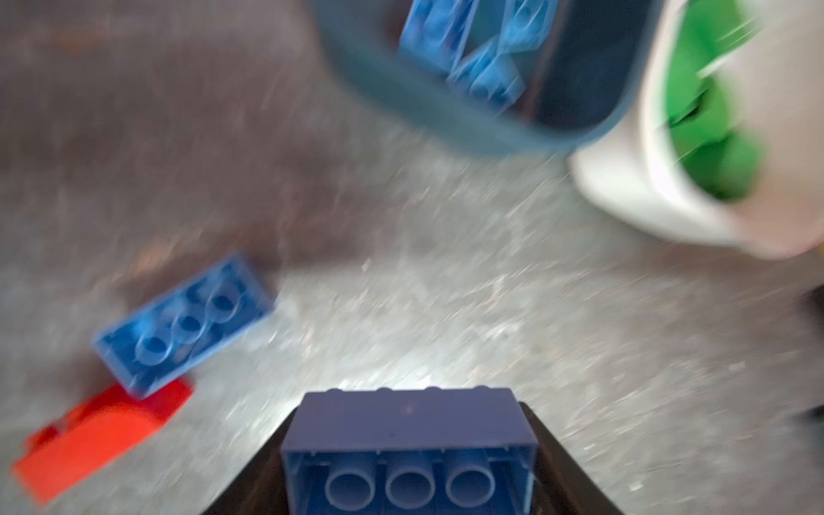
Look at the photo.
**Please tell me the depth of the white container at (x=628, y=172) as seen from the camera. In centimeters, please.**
16.1 cm

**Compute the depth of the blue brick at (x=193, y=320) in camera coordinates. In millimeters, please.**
134 mm

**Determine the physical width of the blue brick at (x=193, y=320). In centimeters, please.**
3.3 cm

